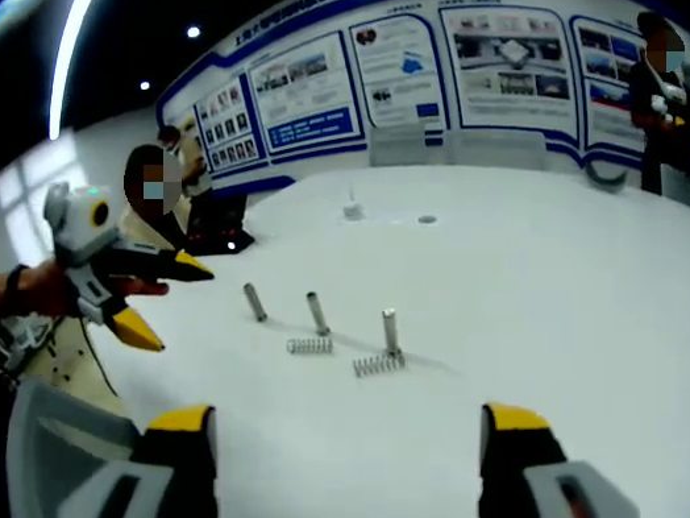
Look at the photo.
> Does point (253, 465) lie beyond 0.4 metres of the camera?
No.
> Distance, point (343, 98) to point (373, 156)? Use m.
My estimate is 0.668 metres.
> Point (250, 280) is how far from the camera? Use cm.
It's 48.4 centimetres away.
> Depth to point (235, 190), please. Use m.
3.407 metres, roughly.
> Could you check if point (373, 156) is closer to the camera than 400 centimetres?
Yes.
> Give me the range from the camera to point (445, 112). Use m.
Looks like 1.808 metres.
